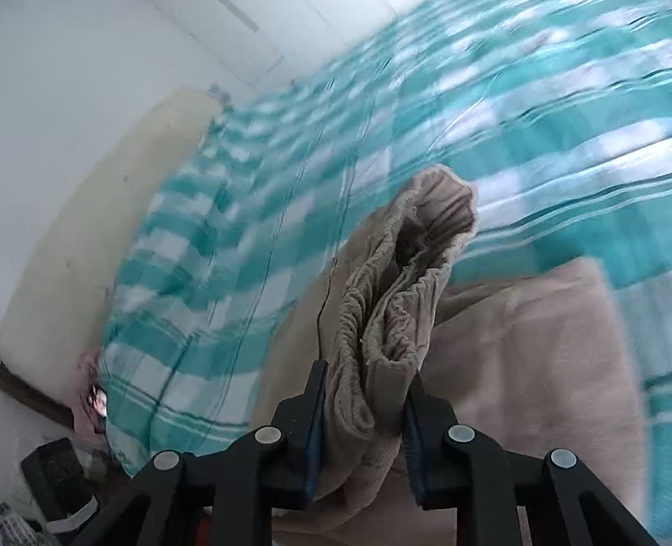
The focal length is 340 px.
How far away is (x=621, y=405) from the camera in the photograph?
0.392 feet

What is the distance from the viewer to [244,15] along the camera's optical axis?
1725mm

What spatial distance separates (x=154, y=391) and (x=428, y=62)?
888mm

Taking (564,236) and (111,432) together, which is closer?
(564,236)

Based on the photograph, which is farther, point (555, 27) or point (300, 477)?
point (555, 27)

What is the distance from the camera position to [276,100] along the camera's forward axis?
1.361 metres

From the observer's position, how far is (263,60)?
2.014 meters

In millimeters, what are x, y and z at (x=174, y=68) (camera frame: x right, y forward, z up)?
(-1058, 1697, 1310)

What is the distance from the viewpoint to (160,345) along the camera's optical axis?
0.637 m

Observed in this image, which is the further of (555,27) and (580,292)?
(555,27)

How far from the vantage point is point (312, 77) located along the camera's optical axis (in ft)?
4.391

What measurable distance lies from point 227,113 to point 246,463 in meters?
1.710

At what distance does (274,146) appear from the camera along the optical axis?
103.8 centimetres

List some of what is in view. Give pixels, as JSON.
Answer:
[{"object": "pants", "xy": [401, 291]}]

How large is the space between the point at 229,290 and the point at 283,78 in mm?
2060

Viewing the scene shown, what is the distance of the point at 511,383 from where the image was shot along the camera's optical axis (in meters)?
0.173

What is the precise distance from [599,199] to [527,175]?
8.6cm

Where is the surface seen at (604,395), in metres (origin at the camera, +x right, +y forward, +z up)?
(0.145, 0.131, -0.066)
